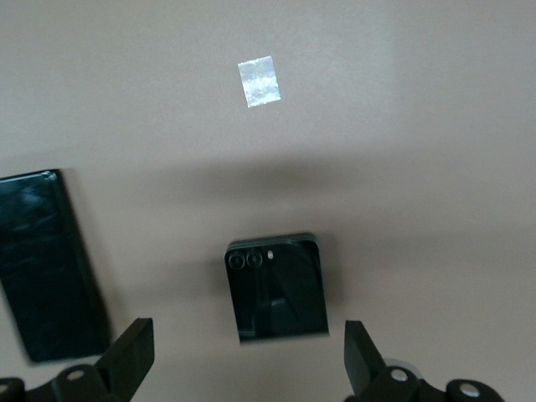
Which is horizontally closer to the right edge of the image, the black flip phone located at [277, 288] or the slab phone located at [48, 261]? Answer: the black flip phone
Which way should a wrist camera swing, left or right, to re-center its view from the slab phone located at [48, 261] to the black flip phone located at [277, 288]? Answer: right
